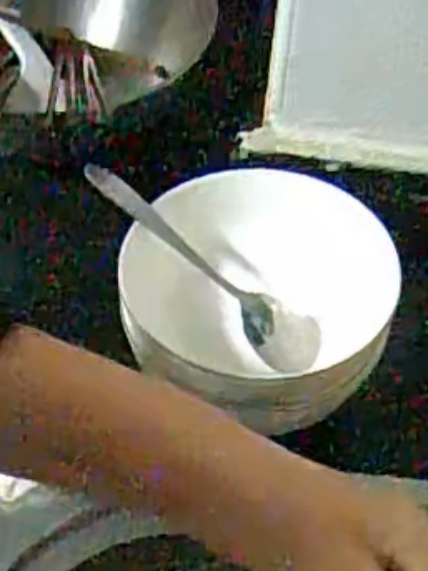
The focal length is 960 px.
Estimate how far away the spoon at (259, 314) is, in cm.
57.5
